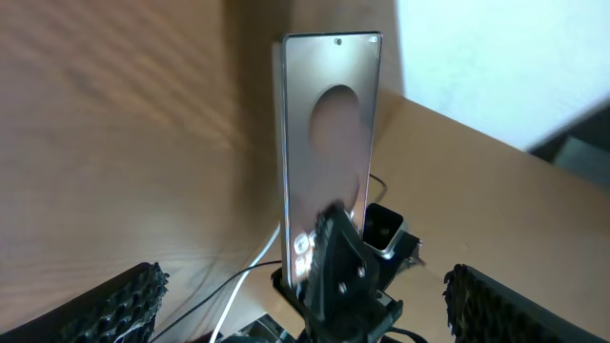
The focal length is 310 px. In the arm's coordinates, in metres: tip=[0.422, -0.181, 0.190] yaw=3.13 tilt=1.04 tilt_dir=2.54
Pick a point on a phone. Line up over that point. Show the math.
Phone: pixel (335, 94)
Where the gripper would land: left of the image
Offset right in the image ≈ 0.109 m
Offset up in the image ≈ -0.030 m
Image right, in the arm's axes = (cos(yaw), sin(yaw)) = (cos(3.13), sin(3.13)) = (-1.000, 0.012)
Image up, in the arm's axes = (-sin(yaw), cos(yaw)) = (-0.012, -1.000)
Move = offset right · image right + offset up · image up = 0.109 · (-1.000, 0.012) + (-0.030) · (-0.012, -1.000) = (-0.109, 0.031) m
Goal = tip + move = (0.422, -0.181) + (-0.109, 0.031) = (0.313, -0.150) m
Distance to move = √((-0.109)² + 0.031²) = 0.113 m
Lined up before the move (within 0.02 m)? 0.113 ≥ 0.02, so no
